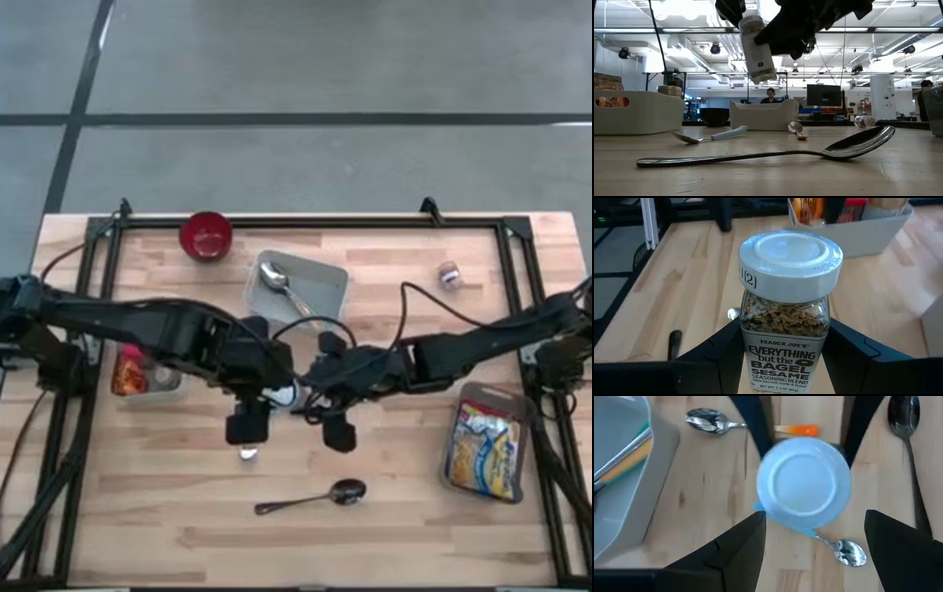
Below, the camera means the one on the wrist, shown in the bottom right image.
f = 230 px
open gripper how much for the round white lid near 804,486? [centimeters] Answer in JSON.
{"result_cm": 4.5}
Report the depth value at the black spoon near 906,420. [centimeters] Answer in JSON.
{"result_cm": 29.4}
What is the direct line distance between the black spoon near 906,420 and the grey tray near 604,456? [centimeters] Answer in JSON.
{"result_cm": 39.8}
